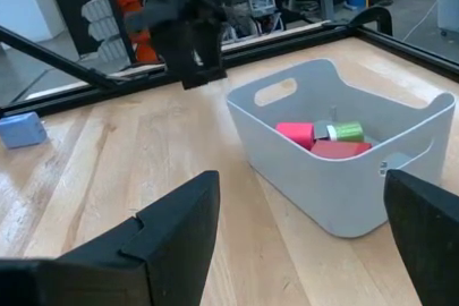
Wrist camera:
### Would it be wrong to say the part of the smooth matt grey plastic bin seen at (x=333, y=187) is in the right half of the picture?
No

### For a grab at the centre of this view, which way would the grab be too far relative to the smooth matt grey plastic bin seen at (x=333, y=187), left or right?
Left

